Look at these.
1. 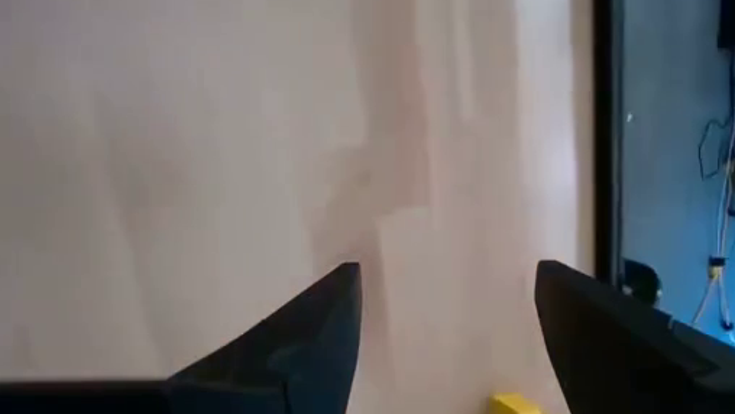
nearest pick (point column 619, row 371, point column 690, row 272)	point column 619, row 371
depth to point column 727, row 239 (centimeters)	254.3
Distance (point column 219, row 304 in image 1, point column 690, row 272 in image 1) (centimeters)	279.2
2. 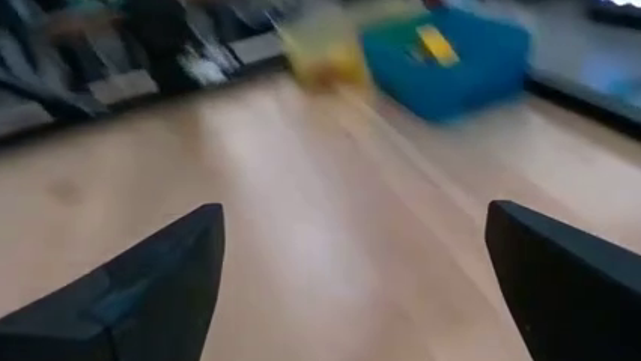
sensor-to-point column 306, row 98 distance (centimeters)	62.8
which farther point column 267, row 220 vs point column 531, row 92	point column 531, row 92
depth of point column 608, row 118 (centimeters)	42.4
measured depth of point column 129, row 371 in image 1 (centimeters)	24.3
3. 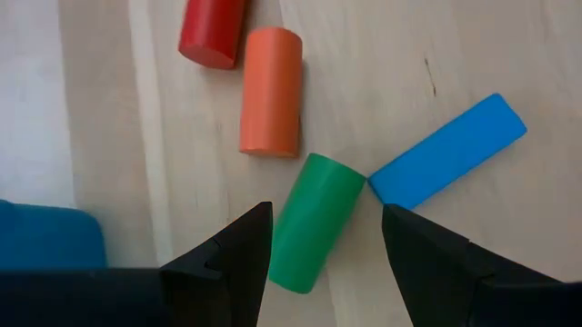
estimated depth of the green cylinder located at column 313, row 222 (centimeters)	13.2
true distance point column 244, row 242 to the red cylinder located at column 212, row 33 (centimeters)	11.6
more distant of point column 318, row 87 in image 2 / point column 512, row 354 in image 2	point column 318, row 87 in image 2
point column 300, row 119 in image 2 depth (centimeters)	57.5
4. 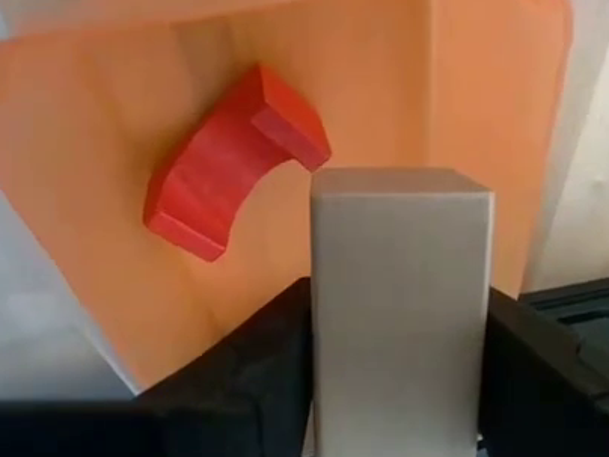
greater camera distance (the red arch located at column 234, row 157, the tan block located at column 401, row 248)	red arch
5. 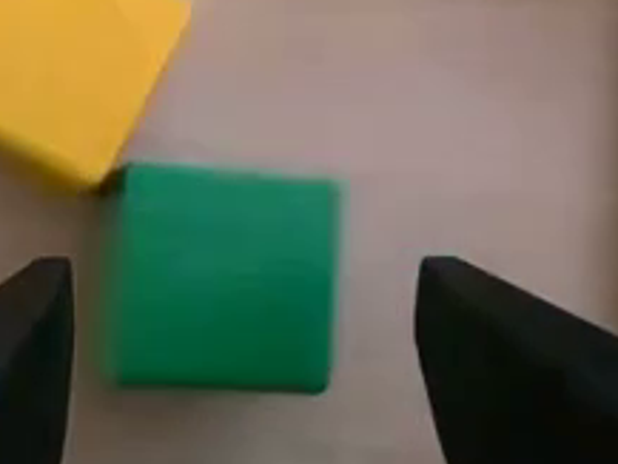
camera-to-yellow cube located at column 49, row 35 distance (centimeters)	12.2
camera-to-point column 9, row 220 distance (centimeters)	14.8
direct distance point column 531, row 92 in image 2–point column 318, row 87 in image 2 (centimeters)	26.7
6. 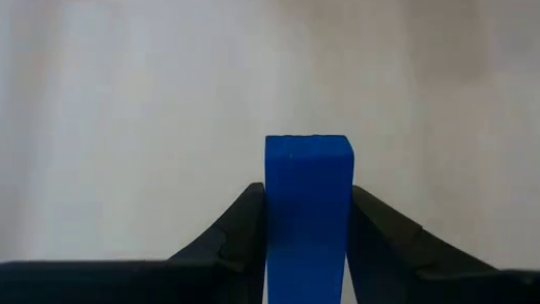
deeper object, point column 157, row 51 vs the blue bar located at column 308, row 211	point column 157, row 51
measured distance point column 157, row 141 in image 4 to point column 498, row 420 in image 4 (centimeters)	14.5
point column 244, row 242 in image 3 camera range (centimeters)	7.4
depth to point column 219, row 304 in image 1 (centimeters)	26.2
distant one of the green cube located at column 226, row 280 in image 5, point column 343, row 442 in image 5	point column 343, row 442 in image 5
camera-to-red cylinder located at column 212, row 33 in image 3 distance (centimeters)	14.6
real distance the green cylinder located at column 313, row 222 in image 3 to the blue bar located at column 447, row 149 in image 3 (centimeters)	7.2
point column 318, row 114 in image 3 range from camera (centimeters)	16.3
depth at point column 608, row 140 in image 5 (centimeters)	18.3
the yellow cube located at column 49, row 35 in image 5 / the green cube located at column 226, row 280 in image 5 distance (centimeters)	4.2
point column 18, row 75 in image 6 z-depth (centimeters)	22.3
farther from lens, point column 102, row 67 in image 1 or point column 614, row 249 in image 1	point column 614, row 249 in image 1
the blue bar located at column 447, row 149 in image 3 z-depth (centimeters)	13.7
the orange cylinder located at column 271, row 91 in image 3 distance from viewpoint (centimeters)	13.8
